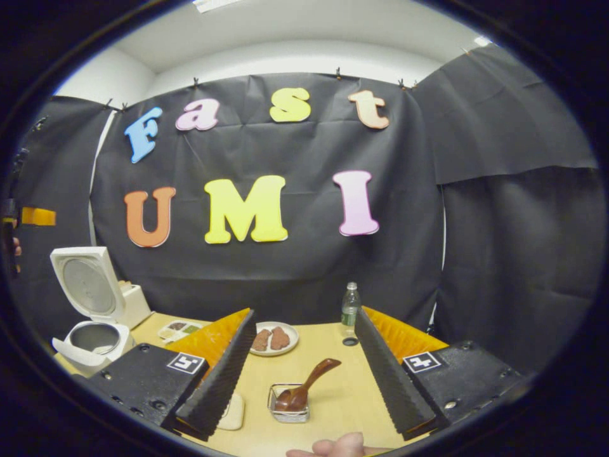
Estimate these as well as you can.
In camera coordinates, pixel column 273, row 336 has a depth of 59.5 cm.
Looking at pixel column 317, row 262 and pixel column 246, row 347, what sits nearer the lens is pixel column 246, row 347.
A straight line from pixel column 273, row 336 to pixel column 270, row 147 would be 88.1 cm long.
Measured in 3D, the distance from pixel column 317, row 262 to pixel column 393, row 266 is 35.0 cm.
Pixel column 372, row 212 lies at a distance from pixel column 250, row 289 of about 63.9 cm.
From the lens, pixel column 250, row 289 is about 79.9 cm away.
The distance between the lens and pixel column 393, row 266 is 84.4 cm.
